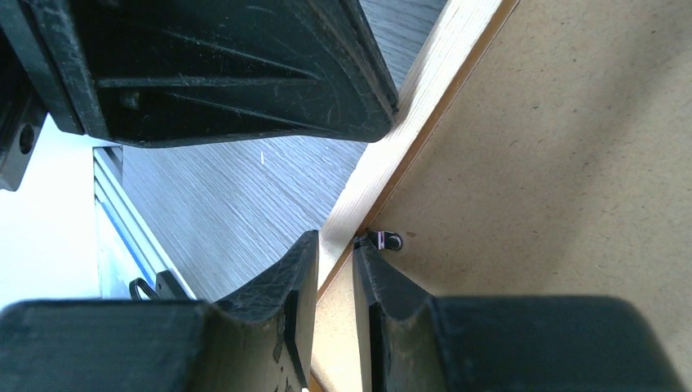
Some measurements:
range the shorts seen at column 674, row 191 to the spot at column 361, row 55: not in frame
